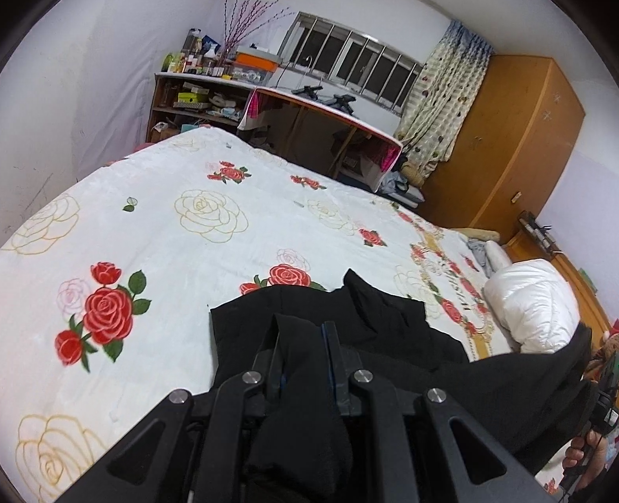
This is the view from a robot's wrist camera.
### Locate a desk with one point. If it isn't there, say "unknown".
(322, 108)

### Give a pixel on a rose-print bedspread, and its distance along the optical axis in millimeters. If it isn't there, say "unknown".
(191, 217), 481mm

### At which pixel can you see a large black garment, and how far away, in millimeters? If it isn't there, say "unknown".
(372, 311), 404mm

